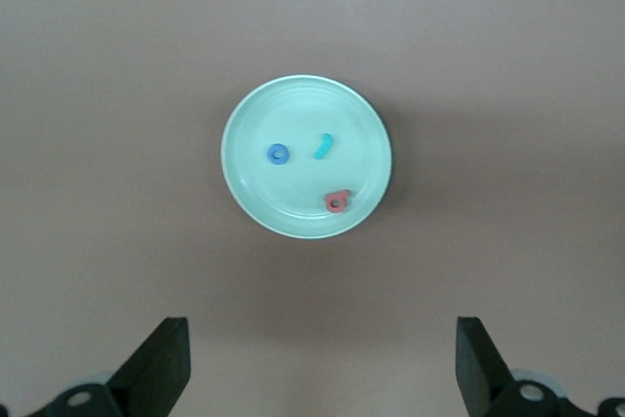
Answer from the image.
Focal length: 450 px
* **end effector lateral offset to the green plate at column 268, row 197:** 9.5 cm to the left.
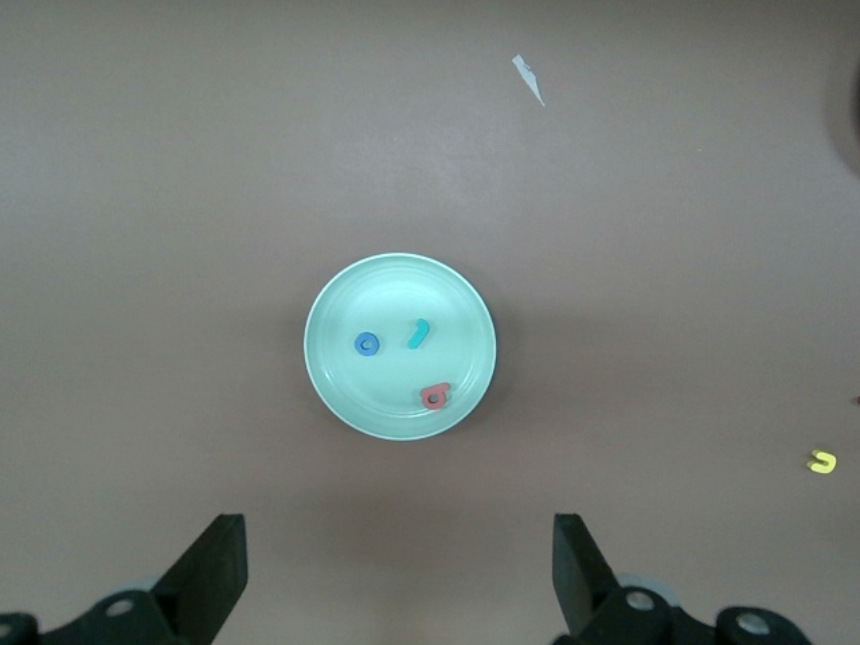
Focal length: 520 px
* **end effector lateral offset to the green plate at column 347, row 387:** 8.4 cm to the left.
